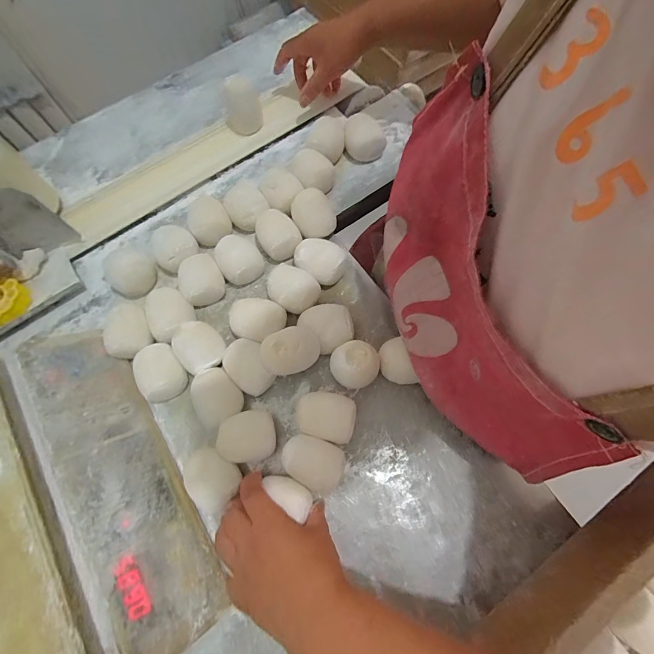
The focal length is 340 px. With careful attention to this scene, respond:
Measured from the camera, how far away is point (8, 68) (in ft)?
2.85

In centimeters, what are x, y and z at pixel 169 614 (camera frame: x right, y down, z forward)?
(-13.7, 25.1, 29.7)

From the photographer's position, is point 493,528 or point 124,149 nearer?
point 493,528

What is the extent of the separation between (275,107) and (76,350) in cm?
44.8

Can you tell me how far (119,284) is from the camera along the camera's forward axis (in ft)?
1.37

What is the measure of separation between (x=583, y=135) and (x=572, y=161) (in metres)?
0.01

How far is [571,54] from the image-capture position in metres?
0.18

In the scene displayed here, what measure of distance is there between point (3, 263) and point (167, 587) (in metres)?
0.41

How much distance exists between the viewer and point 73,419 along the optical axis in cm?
34.0

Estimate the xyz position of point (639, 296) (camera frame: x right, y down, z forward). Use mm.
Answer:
(153, -15, 166)

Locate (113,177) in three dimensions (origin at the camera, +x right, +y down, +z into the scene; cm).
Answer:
(-32.0, -22.5, 51.1)

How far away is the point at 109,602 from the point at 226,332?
270 mm

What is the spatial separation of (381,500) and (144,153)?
1.933 ft

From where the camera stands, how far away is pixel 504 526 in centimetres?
35.7

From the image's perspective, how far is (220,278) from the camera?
418 millimetres

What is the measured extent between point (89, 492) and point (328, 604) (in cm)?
23.7

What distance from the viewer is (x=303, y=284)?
0.41m

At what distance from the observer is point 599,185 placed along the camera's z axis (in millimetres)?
172

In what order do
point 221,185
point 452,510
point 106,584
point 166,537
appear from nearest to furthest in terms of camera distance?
point 106,584
point 166,537
point 452,510
point 221,185

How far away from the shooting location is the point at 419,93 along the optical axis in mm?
540

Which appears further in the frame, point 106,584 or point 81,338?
point 81,338

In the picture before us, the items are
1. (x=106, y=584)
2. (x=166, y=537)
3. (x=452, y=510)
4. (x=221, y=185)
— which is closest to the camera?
(x=106, y=584)

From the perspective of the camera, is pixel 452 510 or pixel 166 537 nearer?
pixel 166 537
